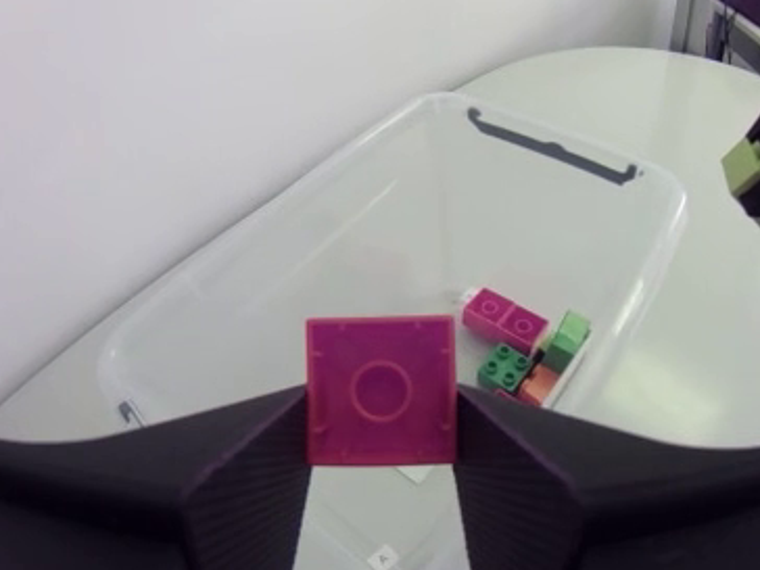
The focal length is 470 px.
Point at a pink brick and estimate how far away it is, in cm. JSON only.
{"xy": [385, 389], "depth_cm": 10.3}
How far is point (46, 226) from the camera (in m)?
0.377
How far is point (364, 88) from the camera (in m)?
0.576
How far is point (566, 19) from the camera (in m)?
0.806
